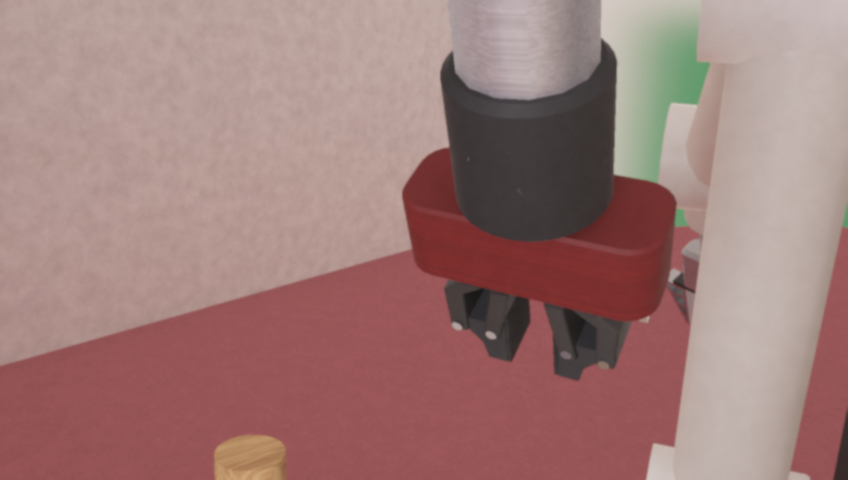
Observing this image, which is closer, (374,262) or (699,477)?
(699,477)

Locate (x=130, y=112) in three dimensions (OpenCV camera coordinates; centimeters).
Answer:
(-118.0, -51.3, 341.3)

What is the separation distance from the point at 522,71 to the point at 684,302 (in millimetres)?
857

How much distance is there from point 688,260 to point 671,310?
3.31 meters

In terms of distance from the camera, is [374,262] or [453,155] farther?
[374,262]

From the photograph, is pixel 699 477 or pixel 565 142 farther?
pixel 699 477

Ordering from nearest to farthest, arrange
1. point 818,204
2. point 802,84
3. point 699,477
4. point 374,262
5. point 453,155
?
point 453,155 < point 802,84 < point 818,204 < point 699,477 < point 374,262

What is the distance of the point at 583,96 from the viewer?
9.78 inches

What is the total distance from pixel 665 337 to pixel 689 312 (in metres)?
2.87

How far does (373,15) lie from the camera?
14.175 feet

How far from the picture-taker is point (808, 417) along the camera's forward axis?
309.6 centimetres

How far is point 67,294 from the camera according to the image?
3.37 m

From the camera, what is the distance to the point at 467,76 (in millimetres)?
254

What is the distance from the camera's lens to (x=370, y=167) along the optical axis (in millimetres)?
4541

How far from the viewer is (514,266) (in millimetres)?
304

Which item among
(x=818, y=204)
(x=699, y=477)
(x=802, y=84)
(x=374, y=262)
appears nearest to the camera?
(x=802, y=84)

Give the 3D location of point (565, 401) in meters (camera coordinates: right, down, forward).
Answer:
(0.523, 0.597, 3.138)

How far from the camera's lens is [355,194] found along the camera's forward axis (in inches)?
177.08

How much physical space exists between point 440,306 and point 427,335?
37.3cm

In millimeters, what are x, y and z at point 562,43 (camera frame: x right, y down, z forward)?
(39, -55, 237)

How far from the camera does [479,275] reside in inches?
12.42

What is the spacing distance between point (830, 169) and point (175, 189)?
11.232 ft

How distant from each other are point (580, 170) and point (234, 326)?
3569mm
